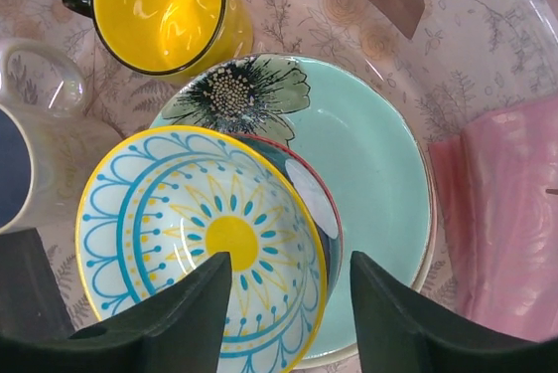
To push the yellow mug away from the gripper, which side of it should your hand go on, left or right, as seen from the camera?
Right
If this image were projected onto a see-through screen, is the yellow mug on the left or right for viewers behind the screen?
Right
To drag the yellow-and-blue patterned bowl seen at x=181, y=195 toward the middle of the image, which side of it do you hold, right or left?
Right
